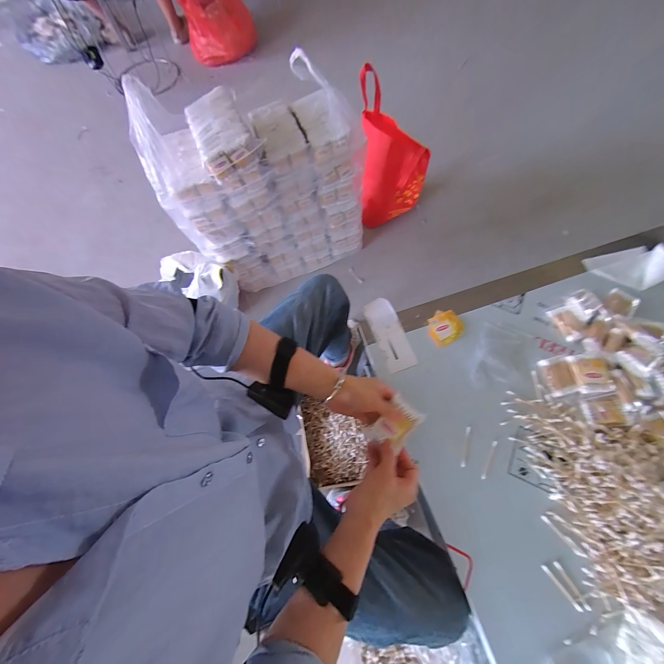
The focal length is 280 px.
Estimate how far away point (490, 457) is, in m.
0.515
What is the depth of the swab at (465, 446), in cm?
52.9
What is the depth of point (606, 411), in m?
0.514
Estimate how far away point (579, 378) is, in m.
0.532
